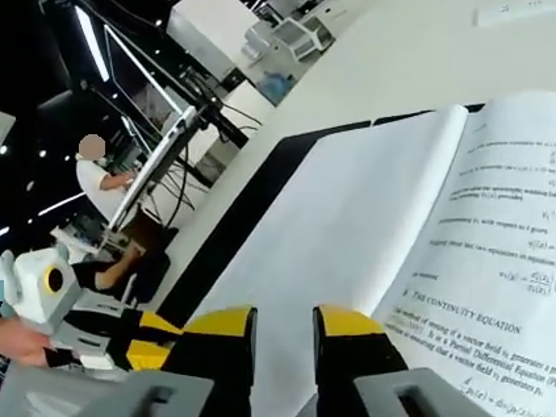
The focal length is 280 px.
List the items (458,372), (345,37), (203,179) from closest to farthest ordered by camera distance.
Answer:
(458,372) → (345,37) → (203,179)

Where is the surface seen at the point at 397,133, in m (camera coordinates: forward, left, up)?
(0.191, -0.091, 0.056)

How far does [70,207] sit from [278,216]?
19.296 ft

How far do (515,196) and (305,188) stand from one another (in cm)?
18.4

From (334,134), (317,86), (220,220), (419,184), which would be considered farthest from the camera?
(317,86)

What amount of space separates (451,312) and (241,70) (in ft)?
14.204

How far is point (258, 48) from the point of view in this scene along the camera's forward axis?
11.087ft

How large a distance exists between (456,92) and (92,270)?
158.5 centimetres

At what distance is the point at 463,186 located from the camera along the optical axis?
113 millimetres

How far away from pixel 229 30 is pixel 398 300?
4.613 meters

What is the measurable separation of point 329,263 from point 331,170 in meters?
0.100

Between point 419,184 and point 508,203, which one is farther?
point 419,184

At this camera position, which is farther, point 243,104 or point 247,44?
point 247,44

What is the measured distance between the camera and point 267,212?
28.1 cm

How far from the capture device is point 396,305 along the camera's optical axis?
10.7cm

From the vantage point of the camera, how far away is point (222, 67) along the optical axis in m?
4.019

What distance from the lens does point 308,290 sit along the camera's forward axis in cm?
16.2

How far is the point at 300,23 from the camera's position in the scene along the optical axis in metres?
2.751

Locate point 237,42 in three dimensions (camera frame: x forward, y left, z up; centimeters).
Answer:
(372.1, 64.1, 256.0)

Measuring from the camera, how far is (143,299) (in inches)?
16.25

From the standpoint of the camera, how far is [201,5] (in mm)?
3496

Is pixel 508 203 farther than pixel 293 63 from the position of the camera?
No

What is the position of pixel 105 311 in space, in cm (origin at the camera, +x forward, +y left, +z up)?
(22.8, 17.3, -10.7)
